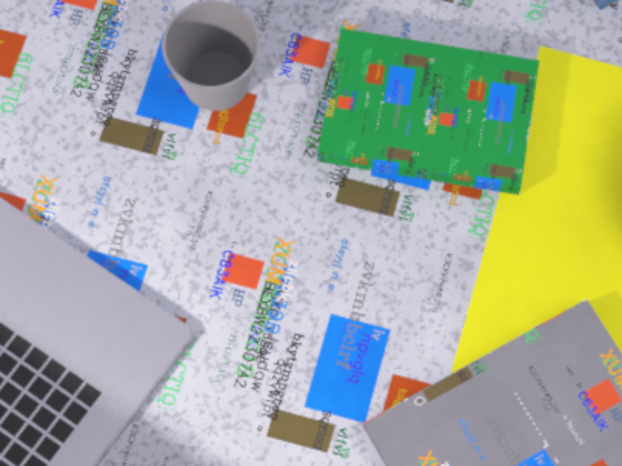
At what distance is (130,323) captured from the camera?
140.7cm

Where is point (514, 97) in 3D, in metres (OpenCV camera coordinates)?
(0.187, -0.124, 1.467)

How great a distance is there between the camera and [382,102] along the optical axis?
1.466 m

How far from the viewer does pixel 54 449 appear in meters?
1.370

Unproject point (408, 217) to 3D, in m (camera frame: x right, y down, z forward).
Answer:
(0.089, -0.014, 1.451)

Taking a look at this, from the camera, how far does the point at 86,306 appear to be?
55.61 inches

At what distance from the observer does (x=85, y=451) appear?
1.370m

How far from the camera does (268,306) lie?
1.424 m

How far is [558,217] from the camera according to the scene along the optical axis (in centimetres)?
144.9

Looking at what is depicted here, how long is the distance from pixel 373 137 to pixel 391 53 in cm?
8.6

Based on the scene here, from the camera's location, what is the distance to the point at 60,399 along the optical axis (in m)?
1.384
